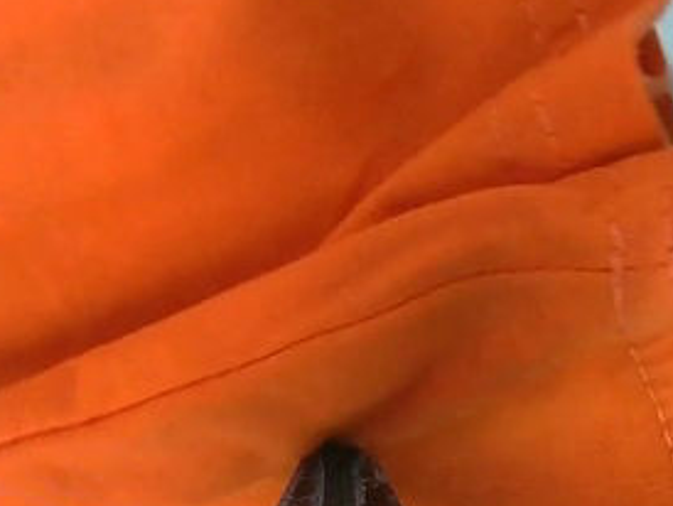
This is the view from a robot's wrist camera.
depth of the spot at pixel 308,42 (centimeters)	13.6
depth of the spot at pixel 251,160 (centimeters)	13.9
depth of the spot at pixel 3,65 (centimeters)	13.9
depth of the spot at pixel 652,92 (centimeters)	13.3
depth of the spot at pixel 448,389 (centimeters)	13.8
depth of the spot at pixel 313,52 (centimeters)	13.6
